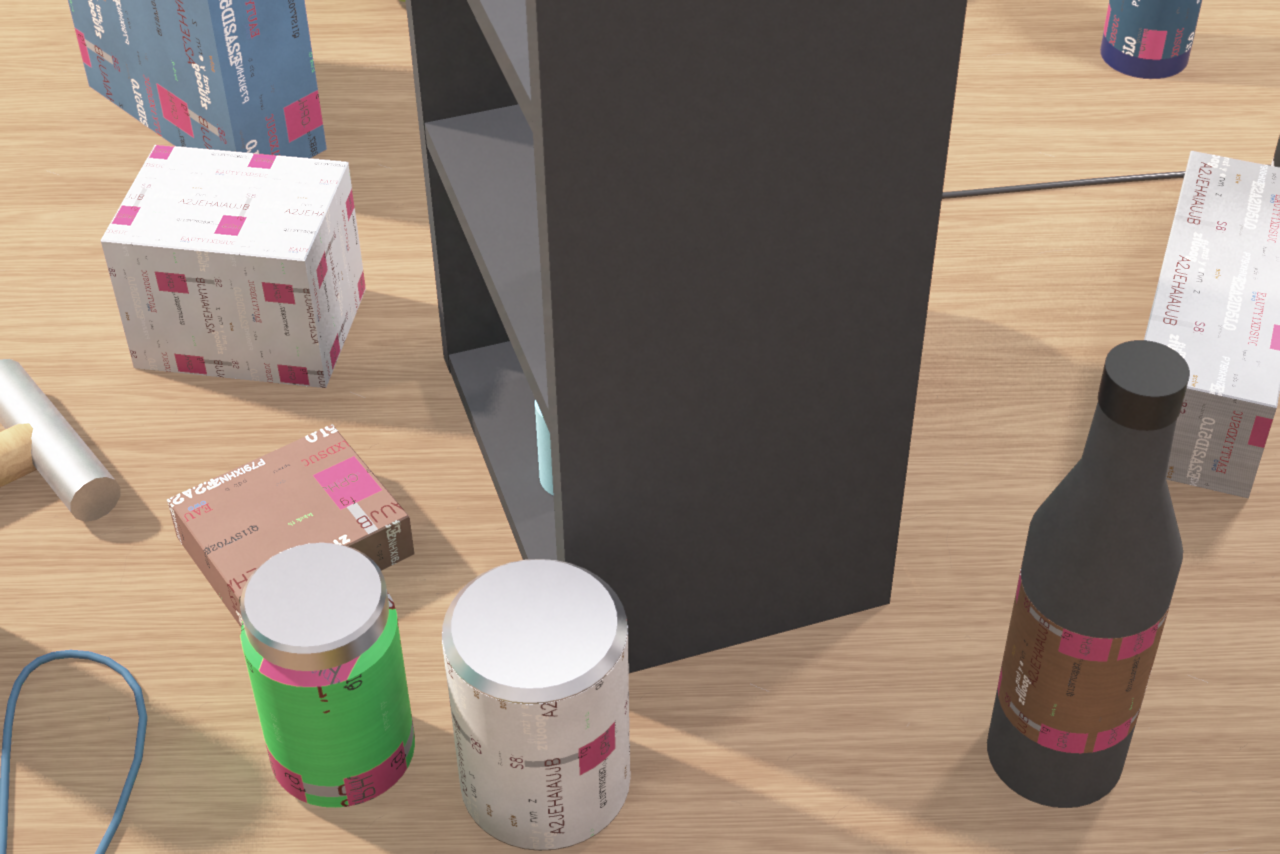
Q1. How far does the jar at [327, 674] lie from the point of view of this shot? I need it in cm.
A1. 76.8 centimetres

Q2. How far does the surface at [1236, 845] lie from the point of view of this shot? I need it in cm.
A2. 81.6 centimetres

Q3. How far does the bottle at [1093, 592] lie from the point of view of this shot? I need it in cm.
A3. 73.4 centimetres

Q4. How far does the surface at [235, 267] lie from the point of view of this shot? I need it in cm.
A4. 97.1 centimetres

